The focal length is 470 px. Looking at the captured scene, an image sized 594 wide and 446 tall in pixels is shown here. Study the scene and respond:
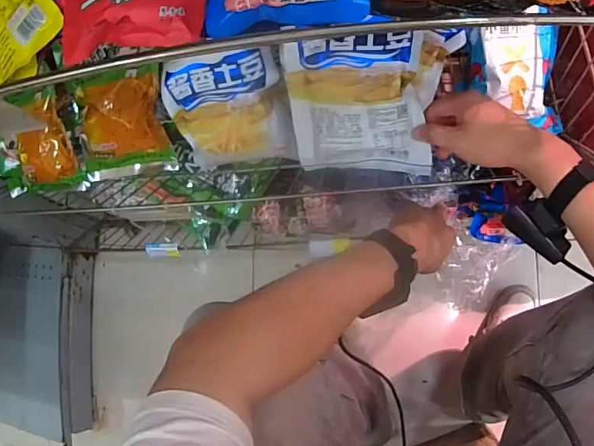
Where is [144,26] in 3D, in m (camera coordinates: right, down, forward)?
(-0.134, -0.157, 0.358)

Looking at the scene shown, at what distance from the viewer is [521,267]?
890 millimetres

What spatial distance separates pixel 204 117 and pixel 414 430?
72.3 cm

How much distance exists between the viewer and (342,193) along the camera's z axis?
0.721 metres

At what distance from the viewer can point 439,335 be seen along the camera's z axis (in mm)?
918

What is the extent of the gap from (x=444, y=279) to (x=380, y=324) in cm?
33.5

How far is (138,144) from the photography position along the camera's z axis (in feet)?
2.158

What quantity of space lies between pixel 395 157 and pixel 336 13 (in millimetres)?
241

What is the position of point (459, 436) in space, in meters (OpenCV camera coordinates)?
(0.283, 0.409, 0.786)

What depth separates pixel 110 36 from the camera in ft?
1.174

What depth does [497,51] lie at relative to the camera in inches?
20.27

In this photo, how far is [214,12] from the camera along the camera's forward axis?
13.02 inches

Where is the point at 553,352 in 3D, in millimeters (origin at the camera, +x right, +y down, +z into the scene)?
(233, 128, 385)

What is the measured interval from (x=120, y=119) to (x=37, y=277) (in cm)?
59.5

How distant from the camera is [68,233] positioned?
862mm

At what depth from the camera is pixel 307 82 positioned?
0.510 metres

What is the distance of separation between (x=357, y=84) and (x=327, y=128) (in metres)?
0.063
